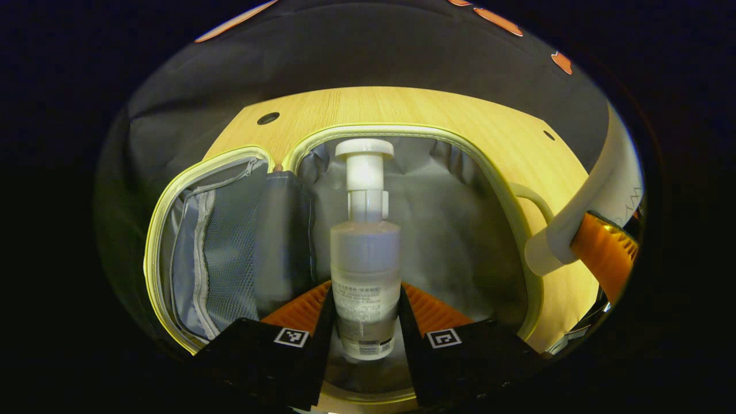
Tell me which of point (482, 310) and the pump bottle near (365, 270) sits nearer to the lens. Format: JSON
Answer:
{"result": "pump bottle near (365, 270)"}
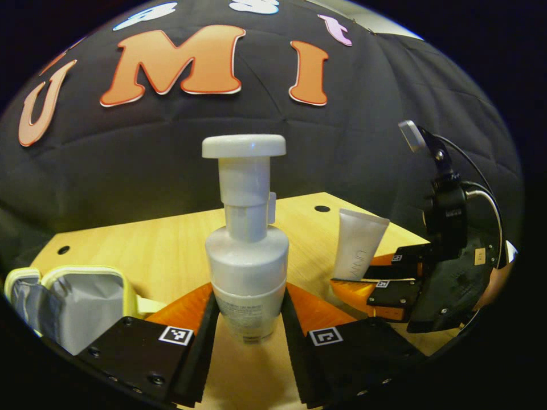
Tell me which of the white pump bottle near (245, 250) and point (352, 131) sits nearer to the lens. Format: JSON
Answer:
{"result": "white pump bottle near (245, 250)"}
